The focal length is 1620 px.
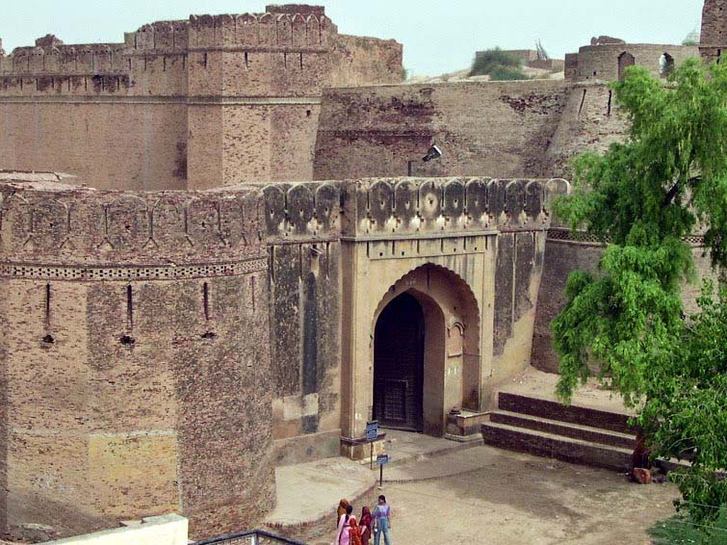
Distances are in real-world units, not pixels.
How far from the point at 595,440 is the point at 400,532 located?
454 cm

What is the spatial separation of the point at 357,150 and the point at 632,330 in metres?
11.5

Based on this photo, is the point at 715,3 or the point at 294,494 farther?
the point at 715,3

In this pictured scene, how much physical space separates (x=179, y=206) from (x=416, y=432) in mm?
8360

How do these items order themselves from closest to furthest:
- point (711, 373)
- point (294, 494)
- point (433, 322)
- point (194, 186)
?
point (711, 373) → point (294, 494) → point (433, 322) → point (194, 186)

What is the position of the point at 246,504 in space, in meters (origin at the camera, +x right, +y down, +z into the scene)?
(-1.53, 3.02, 21.11)

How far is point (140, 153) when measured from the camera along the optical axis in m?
34.5

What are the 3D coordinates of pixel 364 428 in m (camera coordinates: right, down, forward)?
(0.01, 2.41, 25.06)

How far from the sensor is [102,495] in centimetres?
1998

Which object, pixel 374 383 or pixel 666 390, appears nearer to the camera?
pixel 666 390

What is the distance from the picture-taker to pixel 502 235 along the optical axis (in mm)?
27088

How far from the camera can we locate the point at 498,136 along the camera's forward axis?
30888 mm

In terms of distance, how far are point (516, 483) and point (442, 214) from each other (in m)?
4.51

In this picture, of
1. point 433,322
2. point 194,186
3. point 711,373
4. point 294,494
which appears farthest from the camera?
point 194,186

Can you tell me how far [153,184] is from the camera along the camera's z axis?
34081 mm

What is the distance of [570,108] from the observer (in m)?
29.6

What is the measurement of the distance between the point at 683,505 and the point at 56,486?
764cm

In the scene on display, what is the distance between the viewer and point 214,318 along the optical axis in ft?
67.9

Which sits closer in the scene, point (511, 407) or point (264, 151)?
point (511, 407)

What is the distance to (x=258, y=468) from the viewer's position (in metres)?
21.4

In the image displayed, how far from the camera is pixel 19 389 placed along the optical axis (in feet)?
66.3

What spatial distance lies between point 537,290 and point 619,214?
442 centimetres

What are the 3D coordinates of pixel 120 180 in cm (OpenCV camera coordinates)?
(-531, -201, 3535)
